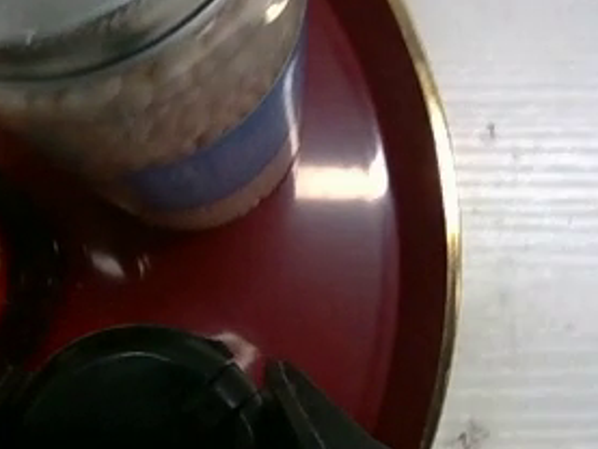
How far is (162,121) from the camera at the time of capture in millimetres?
113

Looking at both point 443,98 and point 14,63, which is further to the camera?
point 443,98

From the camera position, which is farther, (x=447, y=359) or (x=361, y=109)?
(x=361, y=109)

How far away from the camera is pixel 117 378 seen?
0.122 meters

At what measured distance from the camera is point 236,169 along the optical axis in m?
0.161

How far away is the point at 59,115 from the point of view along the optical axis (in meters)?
0.100

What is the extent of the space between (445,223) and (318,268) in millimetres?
37

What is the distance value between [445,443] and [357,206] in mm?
65

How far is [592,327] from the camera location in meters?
0.227

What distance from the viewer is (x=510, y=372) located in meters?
0.226

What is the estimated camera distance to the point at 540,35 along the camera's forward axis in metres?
0.236

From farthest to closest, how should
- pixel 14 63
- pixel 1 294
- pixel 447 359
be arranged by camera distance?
pixel 447 359
pixel 1 294
pixel 14 63

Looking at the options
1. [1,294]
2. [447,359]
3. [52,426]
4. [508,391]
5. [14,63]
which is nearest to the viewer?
[14,63]

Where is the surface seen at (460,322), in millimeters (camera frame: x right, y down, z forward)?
(41, 26, 227)

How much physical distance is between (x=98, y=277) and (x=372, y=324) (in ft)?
0.241

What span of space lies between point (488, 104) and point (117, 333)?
0.458 ft

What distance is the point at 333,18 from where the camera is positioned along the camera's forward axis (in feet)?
0.758

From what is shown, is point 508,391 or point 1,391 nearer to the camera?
point 1,391

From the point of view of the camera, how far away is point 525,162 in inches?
9.14

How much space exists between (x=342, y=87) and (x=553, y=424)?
102 millimetres

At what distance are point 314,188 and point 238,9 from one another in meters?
0.133

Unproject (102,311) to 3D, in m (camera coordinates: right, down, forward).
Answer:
(-0.053, 0.023, 0.223)

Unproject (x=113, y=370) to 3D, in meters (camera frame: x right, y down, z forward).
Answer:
(-0.027, 0.021, 0.122)
